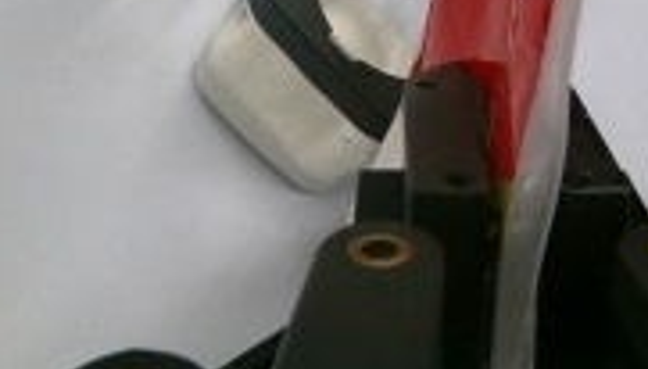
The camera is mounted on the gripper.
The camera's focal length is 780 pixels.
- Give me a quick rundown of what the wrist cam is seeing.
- Dark gripper parts fill the lower right, with something red and a clear plastic-looking strip running up between them. Behind them, a pale rounded object with a dark band lies on a plain whitish surface. The image is fairly soft and blurry.
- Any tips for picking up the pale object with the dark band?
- Grip gently across its sides.
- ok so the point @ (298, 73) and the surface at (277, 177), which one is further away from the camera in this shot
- the surface at (277, 177)
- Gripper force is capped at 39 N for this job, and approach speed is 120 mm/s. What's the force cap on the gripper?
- 39 N
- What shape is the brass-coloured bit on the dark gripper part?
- It's a ring with a hole in the middle.
